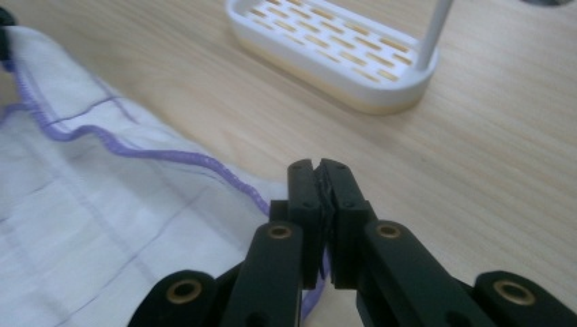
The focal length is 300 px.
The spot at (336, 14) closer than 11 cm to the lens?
No.

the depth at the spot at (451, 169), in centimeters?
Roughly 17.4 cm.

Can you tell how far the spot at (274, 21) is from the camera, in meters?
Roughly 0.235 m.

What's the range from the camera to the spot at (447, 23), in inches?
Roughly 9.0 in.

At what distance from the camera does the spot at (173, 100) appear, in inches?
Roughly 8.8 in.

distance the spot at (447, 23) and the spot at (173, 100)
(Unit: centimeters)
Roughly 22.0 cm.

